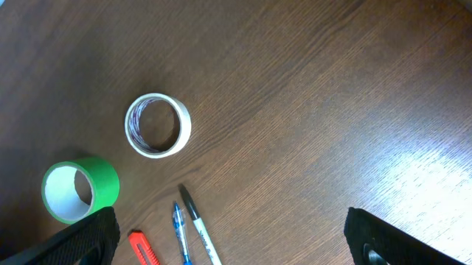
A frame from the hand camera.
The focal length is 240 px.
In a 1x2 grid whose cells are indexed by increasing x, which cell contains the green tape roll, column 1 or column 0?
column 0
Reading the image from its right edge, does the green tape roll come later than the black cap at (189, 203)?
yes
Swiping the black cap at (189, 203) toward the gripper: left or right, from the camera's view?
right
